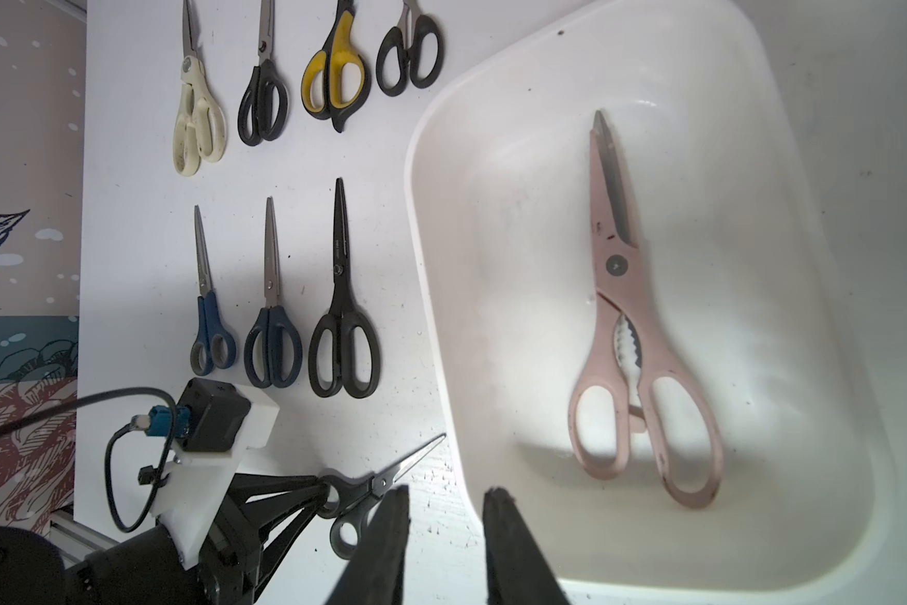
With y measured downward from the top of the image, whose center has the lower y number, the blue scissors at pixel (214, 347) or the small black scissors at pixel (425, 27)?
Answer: the small black scissors
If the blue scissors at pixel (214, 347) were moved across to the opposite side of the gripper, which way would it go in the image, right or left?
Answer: right
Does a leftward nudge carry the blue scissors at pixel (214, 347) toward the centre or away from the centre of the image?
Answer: away from the centre
